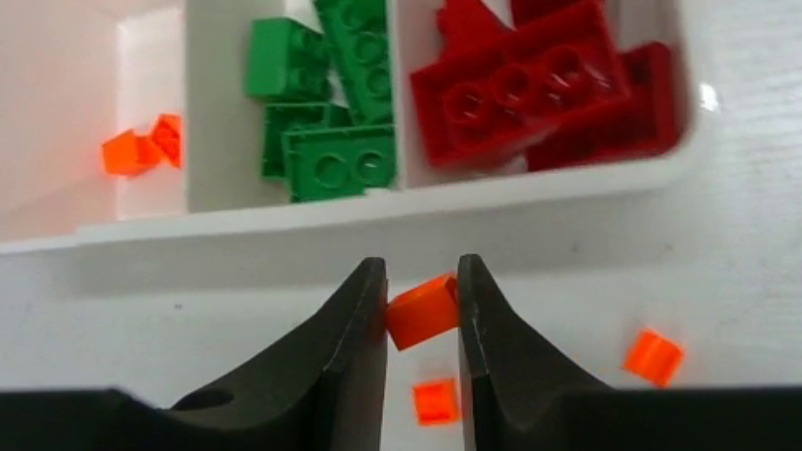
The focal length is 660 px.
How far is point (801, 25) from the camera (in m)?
0.223
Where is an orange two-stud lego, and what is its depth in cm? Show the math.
Pixel: (423, 313)
Endpoints: (415, 288), (435, 334)
Span in pixels = √((435 - 415)² + (334 - 288)²) = 50 px
True span ≈ 1.0 cm
Distance = focal length · true span / span in pixels = 660 · 1.0 / 50 = 13.2 cm
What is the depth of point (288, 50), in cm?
26.0
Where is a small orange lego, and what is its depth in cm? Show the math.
Pixel: (654, 356)
Endpoints: (634, 346), (674, 370)
Span in pixels = √((674 - 634)² + (370 - 346)²) = 47 px
True span ≈ 1.5 cm
Distance = focal length · true span / span in pixels = 660 · 1.5 / 47 = 21.1 cm
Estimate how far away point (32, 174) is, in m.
0.301
